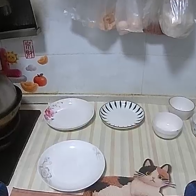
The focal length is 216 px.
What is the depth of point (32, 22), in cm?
65.8
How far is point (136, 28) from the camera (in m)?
0.62
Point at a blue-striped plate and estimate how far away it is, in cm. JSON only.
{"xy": [121, 115], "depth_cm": 86.6}
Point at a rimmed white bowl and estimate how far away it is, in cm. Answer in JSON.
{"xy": [181, 108], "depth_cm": 80.7}
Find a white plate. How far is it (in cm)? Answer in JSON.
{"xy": [71, 166], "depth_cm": 66.6}
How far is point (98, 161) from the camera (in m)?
0.66
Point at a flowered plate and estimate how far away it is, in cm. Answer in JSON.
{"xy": [70, 113], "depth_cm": 88.6}
